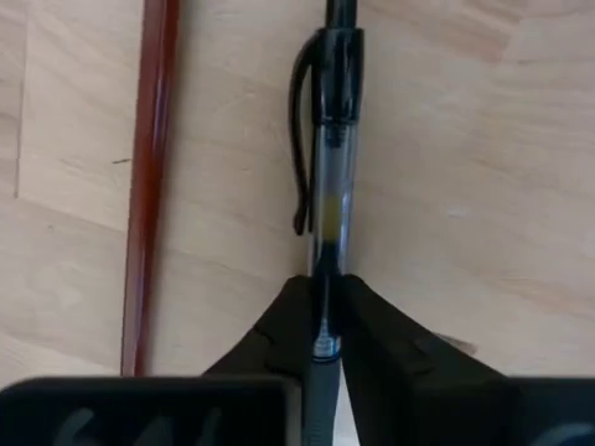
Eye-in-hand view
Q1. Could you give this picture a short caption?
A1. Gripper above a wooden surface

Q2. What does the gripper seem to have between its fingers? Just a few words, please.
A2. a clear and black pen

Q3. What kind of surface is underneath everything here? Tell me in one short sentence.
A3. It is a pale wooden surface with visible grain.

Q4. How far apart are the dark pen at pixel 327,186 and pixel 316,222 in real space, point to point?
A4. 0.9 centimetres

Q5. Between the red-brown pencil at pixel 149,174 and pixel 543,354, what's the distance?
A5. 11.9 centimetres

